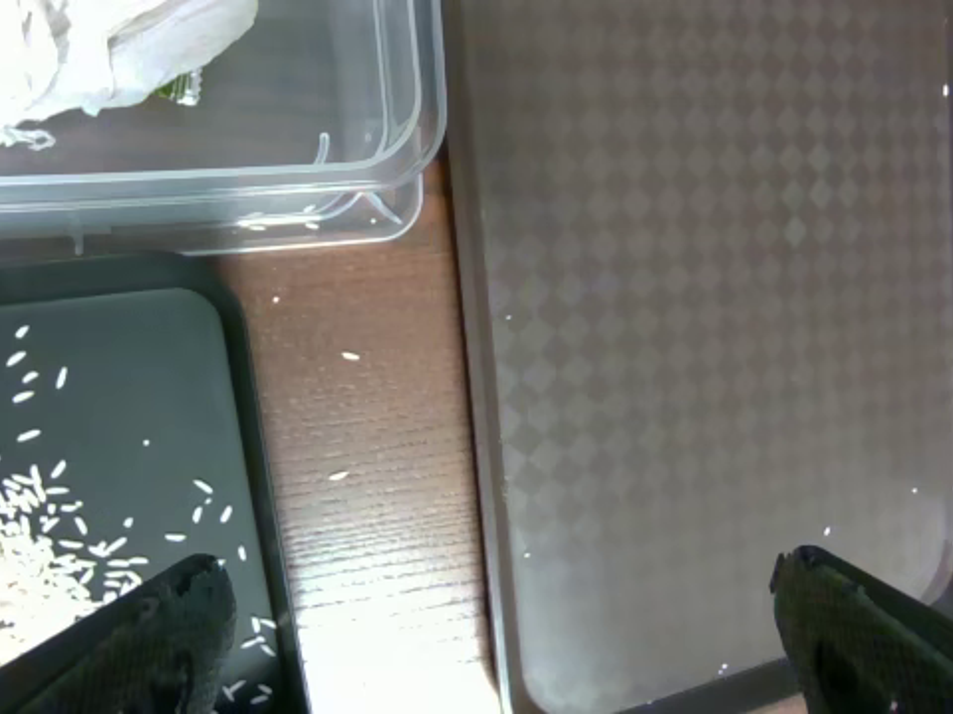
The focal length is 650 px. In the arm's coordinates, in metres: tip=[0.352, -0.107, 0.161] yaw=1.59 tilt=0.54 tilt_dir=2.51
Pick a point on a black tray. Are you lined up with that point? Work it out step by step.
Black tray: pixel (132, 318)
Going straight down, the gripper lands at: (349, 428)
Offset right in the image: about -0.076 m
Offset up in the image: about 0.041 m
Image right, in the arm's axes = (cos(yaw), sin(yaw)) = (cos(1.59), sin(1.59)) = (-0.019, 1.000)
Image up, in the arm's axes = (-sin(yaw), cos(yaw)) = (-1.000, -0.019)
Move = offset right * image right + offset up * image up = -0.076 * (-0.019, 1.000) + 0.041 * (-1.000, -0.019) = (-0.040, -0.077) m
Goal = tip + move = (0.352, -0.107) + (-0.040, -0.077) = (0.312, -0.184) m
Length of the move = sqrt((-0.040)^2 + (-0.077)^2) = 0.087 m
Lined up (within 0.02 m)? 0.087 >= 0.02, so no
